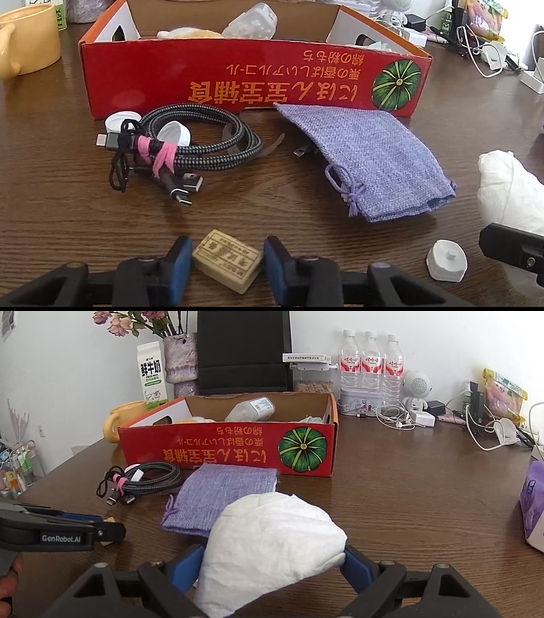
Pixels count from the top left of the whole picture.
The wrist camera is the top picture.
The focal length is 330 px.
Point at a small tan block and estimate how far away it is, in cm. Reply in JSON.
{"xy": [226, 261], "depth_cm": 15.6}
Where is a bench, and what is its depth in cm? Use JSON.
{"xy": [10, 222], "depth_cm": 17.5}
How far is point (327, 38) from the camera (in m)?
0.475
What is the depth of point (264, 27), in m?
0.372
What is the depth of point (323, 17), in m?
0.453
